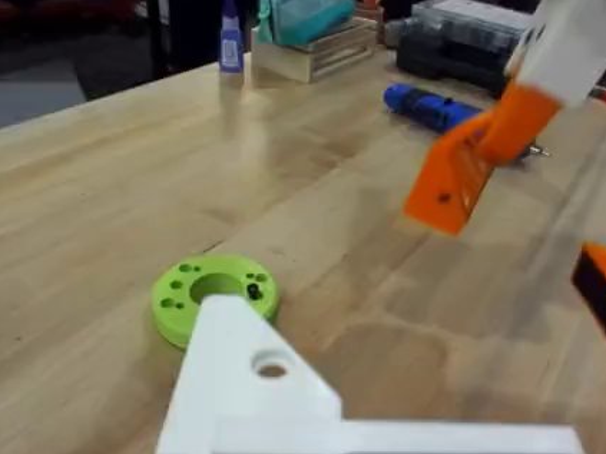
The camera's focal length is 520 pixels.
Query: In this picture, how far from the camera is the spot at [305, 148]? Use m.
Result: 0.609 m or so.
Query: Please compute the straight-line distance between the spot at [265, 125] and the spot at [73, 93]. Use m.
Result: Just about 1.076 m.
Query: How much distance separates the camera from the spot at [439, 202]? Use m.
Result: It's roughly 0.326 m from the lens.
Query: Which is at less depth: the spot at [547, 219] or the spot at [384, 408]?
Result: Closer: the spot at [384, 408]
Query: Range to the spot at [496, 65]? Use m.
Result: It's roughly 0.755 m from the lens.
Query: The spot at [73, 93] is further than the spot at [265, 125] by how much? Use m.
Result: Something like 0.863 m.
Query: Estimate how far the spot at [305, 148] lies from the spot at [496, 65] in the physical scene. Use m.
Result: roughly 0.349 m
